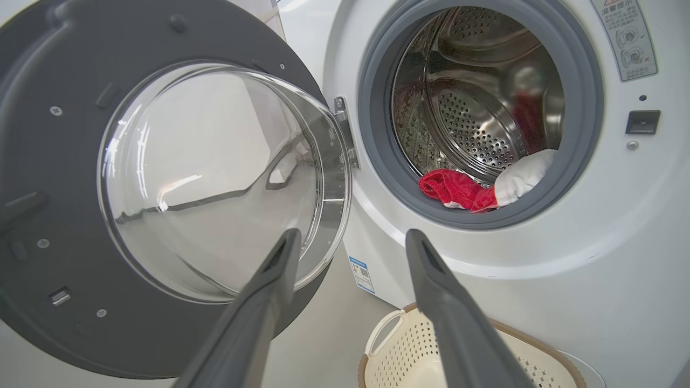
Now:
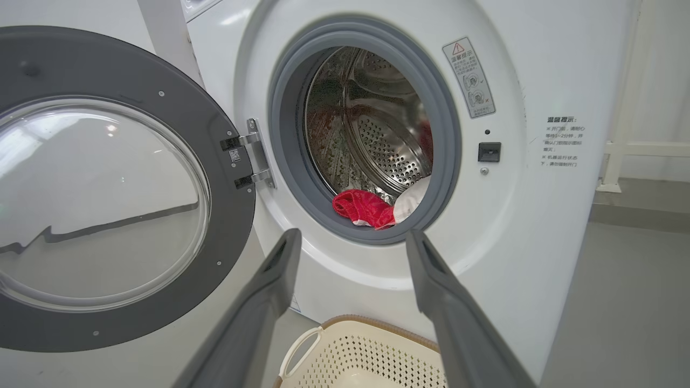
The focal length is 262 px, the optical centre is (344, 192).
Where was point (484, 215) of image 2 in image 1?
[625, 199]
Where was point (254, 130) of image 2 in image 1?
[342, 109]
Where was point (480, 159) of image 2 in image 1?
[628, 131]
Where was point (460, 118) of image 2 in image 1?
[605, 82]
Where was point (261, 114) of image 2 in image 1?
[350, 91]
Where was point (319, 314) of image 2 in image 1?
[397, 296]
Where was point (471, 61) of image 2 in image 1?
[630, 12]
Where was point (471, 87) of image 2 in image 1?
[627, 44]
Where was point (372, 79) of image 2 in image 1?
[461, 48]
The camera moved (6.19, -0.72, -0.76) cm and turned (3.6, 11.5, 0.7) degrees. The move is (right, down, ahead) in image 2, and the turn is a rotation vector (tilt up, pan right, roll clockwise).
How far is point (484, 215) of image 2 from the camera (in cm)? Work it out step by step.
Same point in image 1: (625, 199)
Lens distortion: too large to triangulate
Depth by eye ≈ 31.1 cm
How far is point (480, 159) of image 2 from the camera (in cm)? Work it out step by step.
Same point in image 1: (628, 131)
Lens distortion: too large to triangulate
Depth by eye ≈ 28.9 cm
